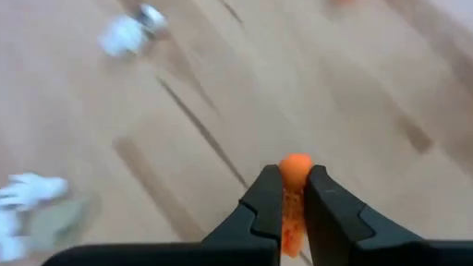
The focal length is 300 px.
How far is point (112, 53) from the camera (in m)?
0.17
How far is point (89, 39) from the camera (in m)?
0.17
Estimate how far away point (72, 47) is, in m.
0.17
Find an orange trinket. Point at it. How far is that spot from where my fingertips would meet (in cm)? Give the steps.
Where the fingertips would meet: pixel (300, 183), depth ~ 10.9 cm
Orange trinket: pixel (294, 201), depth ~ 9.9 cm
Ahead = object depth - fingertip depth = 9.9 - 10.9 = -1.0 cm
Right of the fingertips ~ -0.3 cm
Down from the fingertips ~ 0.5 cm
Distance = sqrt(ahead**2 + right**2 + down**2) = sqrt((-1.0)**2 + (-0.3)**2 + 0.5**2) = 1.2 cm
